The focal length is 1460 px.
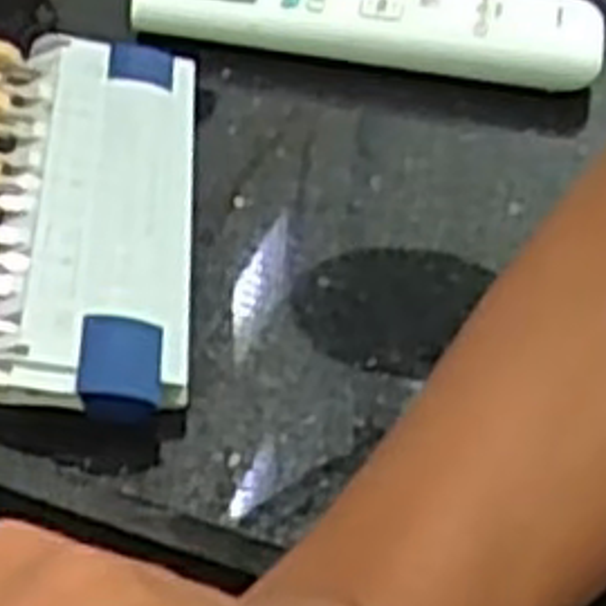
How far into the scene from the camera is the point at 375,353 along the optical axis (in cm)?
45.1

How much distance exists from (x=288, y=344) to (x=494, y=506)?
0.131 metres

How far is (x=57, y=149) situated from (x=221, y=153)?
0.062m

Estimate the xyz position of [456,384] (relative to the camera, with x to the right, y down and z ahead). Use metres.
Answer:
(0.038, 0.020, 0.366)

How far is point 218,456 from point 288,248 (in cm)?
9.1

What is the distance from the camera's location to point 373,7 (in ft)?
1.834

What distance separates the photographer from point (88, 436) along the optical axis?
1.368 ft

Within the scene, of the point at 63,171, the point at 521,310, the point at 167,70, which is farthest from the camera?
the point at 167,70

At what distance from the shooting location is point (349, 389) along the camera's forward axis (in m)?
0.439

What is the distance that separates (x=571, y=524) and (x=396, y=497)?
41 mm

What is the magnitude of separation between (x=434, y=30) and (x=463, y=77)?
0.86 inches

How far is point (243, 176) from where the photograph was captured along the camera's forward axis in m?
0.508

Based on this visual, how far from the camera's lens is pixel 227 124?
532mm

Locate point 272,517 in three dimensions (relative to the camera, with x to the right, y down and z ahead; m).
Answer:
(-0.008, 0.059, 0.405)

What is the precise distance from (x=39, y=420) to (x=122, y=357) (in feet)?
0.098

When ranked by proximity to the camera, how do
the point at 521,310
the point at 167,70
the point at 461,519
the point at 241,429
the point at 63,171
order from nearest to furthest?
1. the point at 461,519
2. the point at 521,310
3. the point at 241,429
4. the point at 63,171
5. the point at 167,70

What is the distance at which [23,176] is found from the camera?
470 mm

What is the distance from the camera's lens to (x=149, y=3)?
0.562 meters

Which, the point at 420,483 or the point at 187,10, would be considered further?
the point at 187,10

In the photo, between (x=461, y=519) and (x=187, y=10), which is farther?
(x=187, y=10)

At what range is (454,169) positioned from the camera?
0.526 metres

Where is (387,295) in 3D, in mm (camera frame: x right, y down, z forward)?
(27, -3, 472)

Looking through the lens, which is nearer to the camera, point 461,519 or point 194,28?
point 461,519
